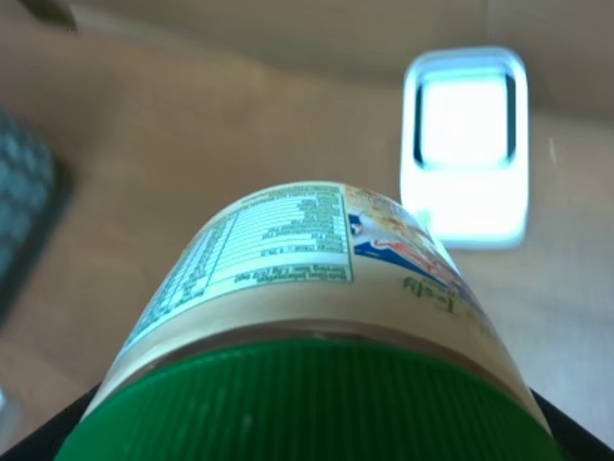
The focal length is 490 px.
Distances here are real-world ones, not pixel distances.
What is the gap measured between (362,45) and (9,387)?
480 millimetres

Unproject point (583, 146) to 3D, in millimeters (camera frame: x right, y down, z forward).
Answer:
(232, -70, 392)

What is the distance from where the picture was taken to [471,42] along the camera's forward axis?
38.4cm

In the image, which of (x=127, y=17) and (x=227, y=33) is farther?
(x=127, y=17)

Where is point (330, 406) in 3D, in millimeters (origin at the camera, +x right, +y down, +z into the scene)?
(3, 20, 54)

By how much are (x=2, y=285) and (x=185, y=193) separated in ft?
0.747

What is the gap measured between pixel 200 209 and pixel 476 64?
0.290m

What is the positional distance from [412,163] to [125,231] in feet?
1.027

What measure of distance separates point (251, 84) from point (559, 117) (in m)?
0.314

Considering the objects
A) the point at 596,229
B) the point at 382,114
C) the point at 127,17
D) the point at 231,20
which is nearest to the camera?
the point at 596,229

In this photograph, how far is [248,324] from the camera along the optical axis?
2.60 inches

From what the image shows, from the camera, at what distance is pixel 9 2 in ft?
2.539

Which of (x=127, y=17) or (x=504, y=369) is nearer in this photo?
(x=504, y=369)

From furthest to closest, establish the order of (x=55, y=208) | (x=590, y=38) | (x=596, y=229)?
(x=55, y=208), (x=596, y=229), (x=590, y=38)

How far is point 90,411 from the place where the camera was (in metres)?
0.069

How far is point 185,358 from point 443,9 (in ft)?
1.228

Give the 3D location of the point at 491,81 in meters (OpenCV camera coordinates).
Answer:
(0.137, -0.111, 0.352)

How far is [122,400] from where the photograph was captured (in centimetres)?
6.4

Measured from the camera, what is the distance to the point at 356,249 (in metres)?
0.081

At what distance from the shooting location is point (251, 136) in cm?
50.6

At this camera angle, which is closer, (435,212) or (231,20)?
(435,212)

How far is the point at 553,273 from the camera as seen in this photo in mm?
366

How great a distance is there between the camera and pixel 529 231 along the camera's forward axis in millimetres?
383
